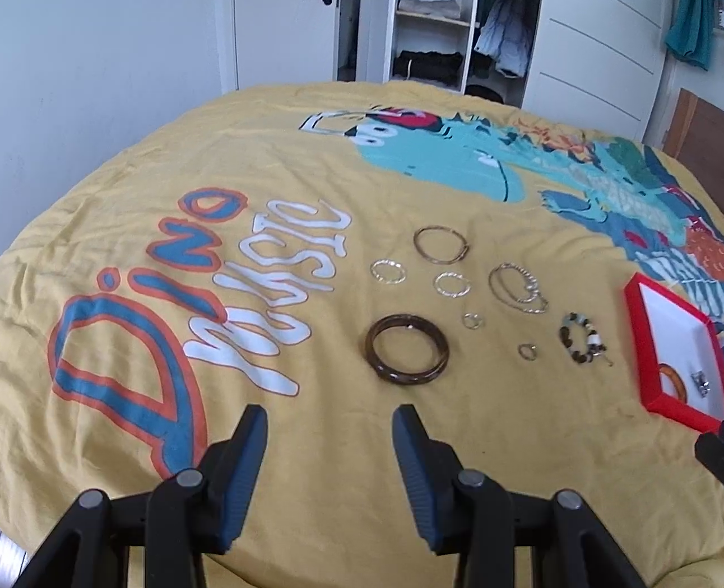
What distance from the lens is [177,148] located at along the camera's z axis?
606 millimetres

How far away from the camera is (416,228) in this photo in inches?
17.34

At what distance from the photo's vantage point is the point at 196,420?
0.716 feet

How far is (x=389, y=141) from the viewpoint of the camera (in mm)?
649

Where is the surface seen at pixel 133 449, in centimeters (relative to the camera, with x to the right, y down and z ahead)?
(-16.5, 11.1, 19.2)

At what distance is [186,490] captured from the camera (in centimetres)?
6.2

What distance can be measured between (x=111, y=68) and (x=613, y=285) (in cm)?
191.3

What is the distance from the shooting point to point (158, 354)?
0.25m

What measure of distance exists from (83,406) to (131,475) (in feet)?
0.26

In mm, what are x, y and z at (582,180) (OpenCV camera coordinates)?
(531, -280, 672)

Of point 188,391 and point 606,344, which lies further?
point 606,344

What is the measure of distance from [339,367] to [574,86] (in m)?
1.74

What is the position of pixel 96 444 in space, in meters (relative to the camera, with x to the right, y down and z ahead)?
(-0.196, 0.108, 0.181)

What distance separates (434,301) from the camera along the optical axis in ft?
1.14

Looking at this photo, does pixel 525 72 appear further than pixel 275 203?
Yes

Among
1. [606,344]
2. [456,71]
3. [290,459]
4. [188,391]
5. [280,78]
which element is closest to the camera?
[290,459]

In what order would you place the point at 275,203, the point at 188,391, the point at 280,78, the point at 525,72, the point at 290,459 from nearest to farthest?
the point at 290,459 → the point at 188,391 → the point at 275,203 → the point at 525,72 → the point at 280,78

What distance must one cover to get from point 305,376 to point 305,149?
0.46 m

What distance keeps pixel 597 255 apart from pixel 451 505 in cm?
53.2

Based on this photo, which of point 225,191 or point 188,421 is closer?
point 188,421

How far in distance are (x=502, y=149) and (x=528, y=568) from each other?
0.80 metres

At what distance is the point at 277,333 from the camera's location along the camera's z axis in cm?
28.5

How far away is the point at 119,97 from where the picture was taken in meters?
1.13
